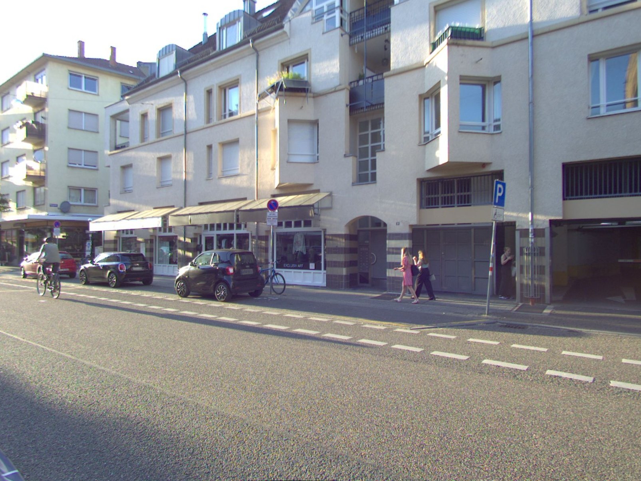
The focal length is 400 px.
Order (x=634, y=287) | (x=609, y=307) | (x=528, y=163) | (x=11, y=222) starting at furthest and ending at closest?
(x=11, y=222) → (x=634, y=287) → (x=528, y=163) → (x=609, y=307)

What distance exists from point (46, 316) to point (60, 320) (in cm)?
70

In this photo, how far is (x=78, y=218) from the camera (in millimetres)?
30059

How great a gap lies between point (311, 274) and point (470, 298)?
241 inches

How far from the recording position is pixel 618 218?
10917 millimetres

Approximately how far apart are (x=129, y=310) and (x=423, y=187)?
10500 millimetres

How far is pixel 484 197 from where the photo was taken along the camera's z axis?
13.6 m

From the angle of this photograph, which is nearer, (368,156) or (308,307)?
(308,307)

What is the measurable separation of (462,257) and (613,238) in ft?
44.3

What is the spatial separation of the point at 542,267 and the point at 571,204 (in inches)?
71.2

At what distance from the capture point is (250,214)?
15.8 metres

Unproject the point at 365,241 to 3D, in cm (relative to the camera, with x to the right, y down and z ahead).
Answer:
(186, 6, 1670)

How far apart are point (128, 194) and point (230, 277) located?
15.1m

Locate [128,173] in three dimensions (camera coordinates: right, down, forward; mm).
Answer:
(-11887, -4021, 24001)

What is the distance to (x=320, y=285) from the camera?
51.8 feet

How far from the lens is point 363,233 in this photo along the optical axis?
660 inches

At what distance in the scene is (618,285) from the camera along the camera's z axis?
1616 centimetres

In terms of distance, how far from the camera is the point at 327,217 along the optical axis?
1536cm

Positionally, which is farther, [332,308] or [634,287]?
[634,287]

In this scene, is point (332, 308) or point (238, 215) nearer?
point (332, 308)

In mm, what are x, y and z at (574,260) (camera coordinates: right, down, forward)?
(11461, 891, 18911)

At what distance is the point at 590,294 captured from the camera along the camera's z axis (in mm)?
13983

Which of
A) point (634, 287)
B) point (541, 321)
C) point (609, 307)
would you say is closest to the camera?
point (541, 321)
